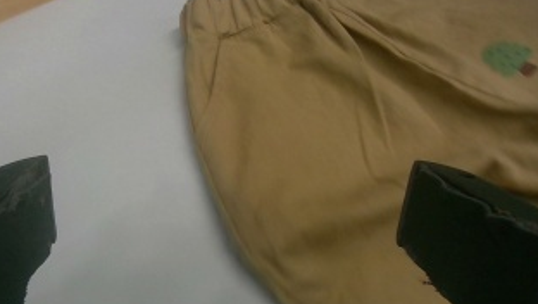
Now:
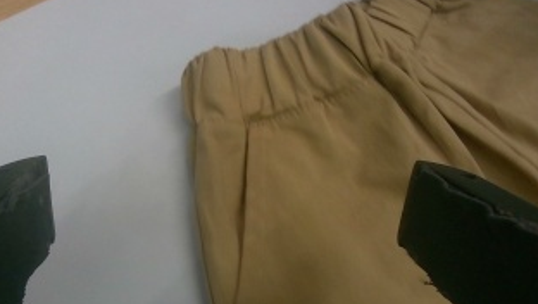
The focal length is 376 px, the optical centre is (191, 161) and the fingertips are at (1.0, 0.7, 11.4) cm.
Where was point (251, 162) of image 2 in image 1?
[220, 56]
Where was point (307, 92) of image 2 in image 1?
[259, 17]
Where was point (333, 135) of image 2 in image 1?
[274, 41]
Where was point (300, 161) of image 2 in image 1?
[252, 56]
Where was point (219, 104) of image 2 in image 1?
[202, 24]
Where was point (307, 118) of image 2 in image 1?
[258, 32]
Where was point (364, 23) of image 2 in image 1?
out of view
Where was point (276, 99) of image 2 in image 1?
[239, 23]
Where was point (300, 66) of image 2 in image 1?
[255, 3]
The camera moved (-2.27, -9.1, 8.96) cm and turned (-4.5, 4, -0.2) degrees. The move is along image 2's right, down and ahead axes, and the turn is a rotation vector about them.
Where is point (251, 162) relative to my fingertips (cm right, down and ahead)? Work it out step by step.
Same point in image 1: (220, 56)
Lens distortion: small
Without the rotation = (220, 56) rotated by (4.5, -4, 0.2) degrees = (195, 24)
Disparity in y = 24 - 162 = -138 px
Pixels from centre = 24 - 161 = -137 px
Depth = (focal length * move down - pixels from centre * move ahead) / disparity = (376 * (-9.1) - (-137) * 8.96) / (-138) = (-3421.6 - (-1227.52)) / (-138) = -2194.08 / (-138) = 15.9 cm
Right of the camera = (x - centre x) * depth / focal length = (251 - 191) * 15.9 / 376 = 2.5 cm
Down from the camera = (y - centre y) * depth / focal length = (162 - 161) * 15.9 / 376 = 0.0 cm
Offset = (right, down, depth) - fingertips = (2.5, 0.0, 15.9) - (1.0, 0.7, 11.4) = (1.5, -0.7, 4.5) cm
Between the fingers? no
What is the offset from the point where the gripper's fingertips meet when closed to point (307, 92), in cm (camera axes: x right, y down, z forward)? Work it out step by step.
Same point in image 1: (259, 17)
Lens distortion: small
Without the rotation = (259, 17) rotated by (4.5, -4, 0.2) degrees = (235, -16)
Disparity in y = -16 - 92 = -108 px
Pixels from centre = -16 - 161 = -177 px
Depth = (focal length * move down - pixels from centre * move ahead) / disparity = (376 * (-9.1) - (-177) * 8.96) / (-108) = (-3421.6 - (-1585.92)) / (-108) = -1835.68 / (-108) = 17.0 cm
Right of the camera = (x - centre x) * depth / focal length = (307 - 191) * 17.0 / 376 = 5.2 cm
Down from the camera = (y - centre y) * depth / focal length = (92 - 161) * 17.0 / 376 = -3.1 cm
Offset = (right, down, depth) - fingertips = (5.2, -3.1, 17.0) - (1.0, 0.7, 11.4) = (4.2, -3.8, 5.6) cm
Between the fingers? no
